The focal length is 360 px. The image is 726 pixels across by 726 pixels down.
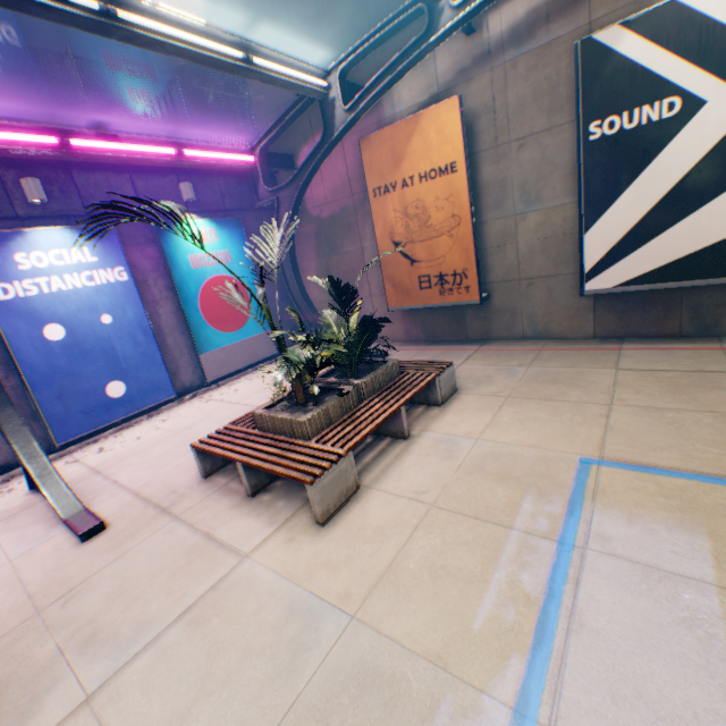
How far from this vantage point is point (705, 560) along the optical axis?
290 centimetres

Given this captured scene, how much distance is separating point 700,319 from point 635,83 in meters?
4.48

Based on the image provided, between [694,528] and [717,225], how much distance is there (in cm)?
549

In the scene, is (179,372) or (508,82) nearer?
(508,82)

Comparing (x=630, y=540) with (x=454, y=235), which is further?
(x=454, y=235)

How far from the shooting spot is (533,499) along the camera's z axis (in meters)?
3.90

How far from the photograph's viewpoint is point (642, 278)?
22.2ft

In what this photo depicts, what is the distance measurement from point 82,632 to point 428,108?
10985 millimetres

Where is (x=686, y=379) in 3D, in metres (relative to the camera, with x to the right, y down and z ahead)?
(5.10, 0.26, 5.71)

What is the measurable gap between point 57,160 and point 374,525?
31.1 feet

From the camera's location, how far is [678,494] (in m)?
3.59

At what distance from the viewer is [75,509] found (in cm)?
527

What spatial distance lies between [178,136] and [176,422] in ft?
24.7

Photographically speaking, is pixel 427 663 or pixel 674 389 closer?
pixel 427 663

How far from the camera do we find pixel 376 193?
9.32 m

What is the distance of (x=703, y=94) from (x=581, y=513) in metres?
6.71

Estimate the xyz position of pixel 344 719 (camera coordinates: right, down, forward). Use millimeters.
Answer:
(-122, 2330, 2371)

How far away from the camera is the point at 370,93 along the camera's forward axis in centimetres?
789

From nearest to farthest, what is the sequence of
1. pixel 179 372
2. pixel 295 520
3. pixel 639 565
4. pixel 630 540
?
pixel 639 565, pixel 630 540, pixel 295 520, pixel 179 372

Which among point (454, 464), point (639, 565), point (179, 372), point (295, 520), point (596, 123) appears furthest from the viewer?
point (179, 372)

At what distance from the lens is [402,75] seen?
24.5ft

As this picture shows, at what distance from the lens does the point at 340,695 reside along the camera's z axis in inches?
98.6

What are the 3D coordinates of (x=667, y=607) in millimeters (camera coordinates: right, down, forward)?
(2209, 1773, 2633)
